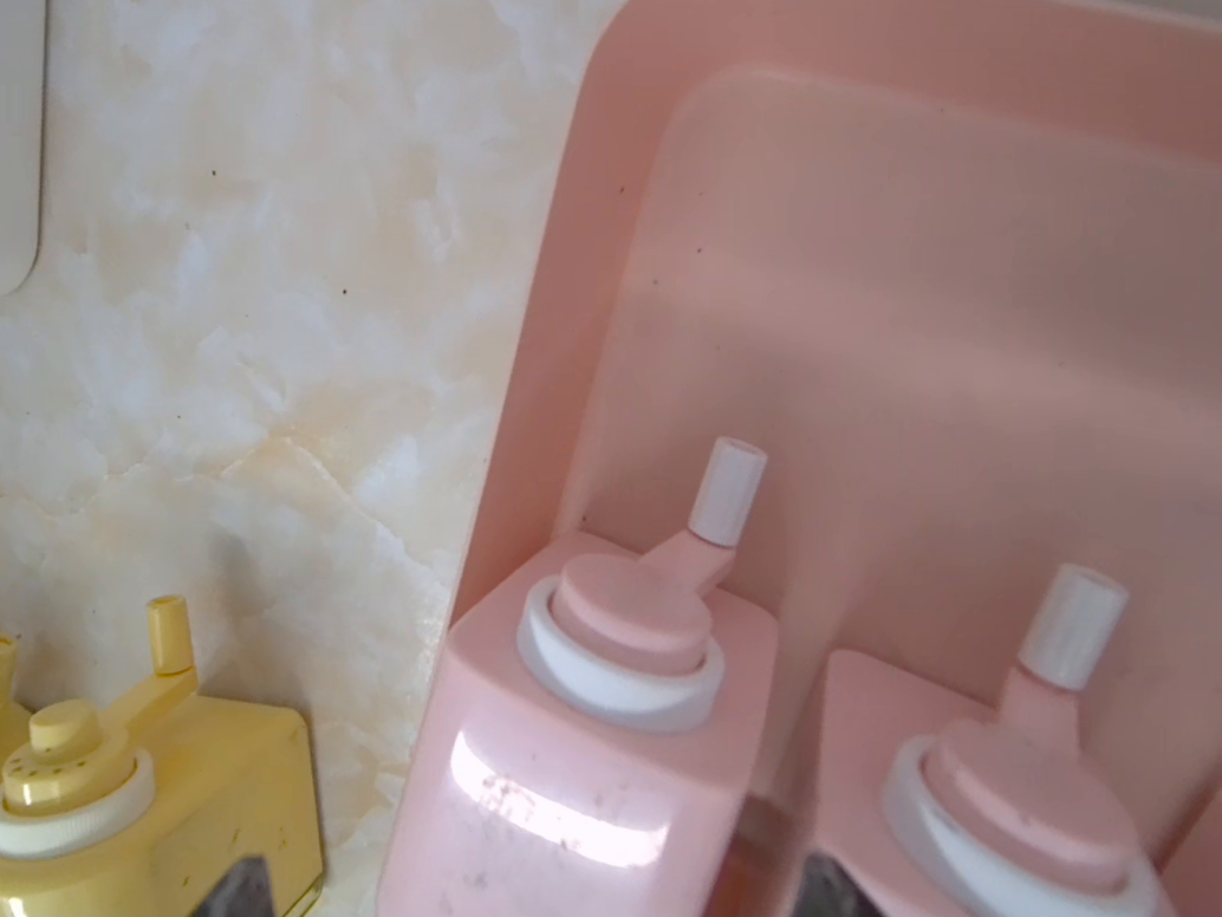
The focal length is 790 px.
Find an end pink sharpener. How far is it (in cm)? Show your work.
Position in the image: (600, 690)
Edges: (430, 699), (747, 790)
Apparent size = √((747 - 430)² + (790 - 699)²) = 330 px
True size ≈ 5.1 cm
Distance from the camera = focal length × true size / apparent size = 790 × 5.1 / 330 = 12.2 cm
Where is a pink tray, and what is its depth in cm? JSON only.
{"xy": [1215, 311], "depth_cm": 14.7}
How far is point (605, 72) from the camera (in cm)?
14.4
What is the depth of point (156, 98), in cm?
22.4
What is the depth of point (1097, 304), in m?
0.153
